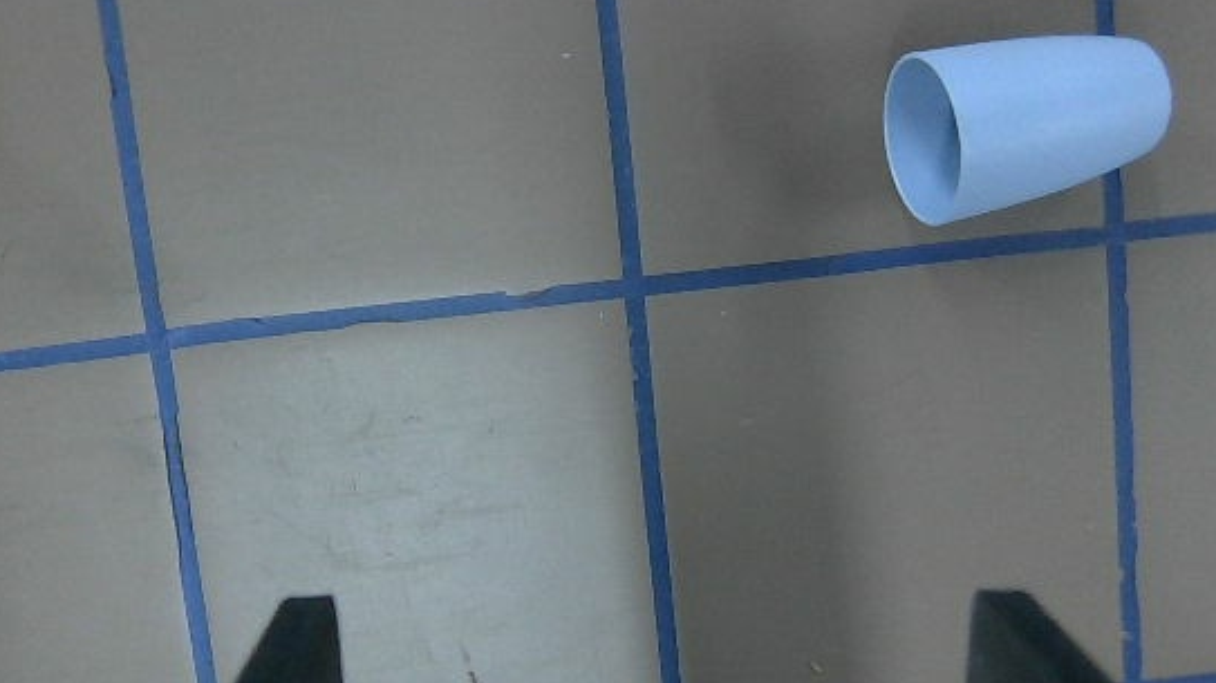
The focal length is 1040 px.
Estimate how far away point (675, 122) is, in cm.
52.0
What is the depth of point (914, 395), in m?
0.53
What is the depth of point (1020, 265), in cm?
52.8
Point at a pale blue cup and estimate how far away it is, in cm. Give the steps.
Pixel: (995, 124)
Opposite edges: (1017, 40), (1039, 195)
Apparent size = √((1039 - 1017)² + (195 - 40)²) = 157 px
True size ≈ 6.9 cm
Depth = focal length × true size / apparent size = 1040 × 6.9 / 157 = 45.7 cm
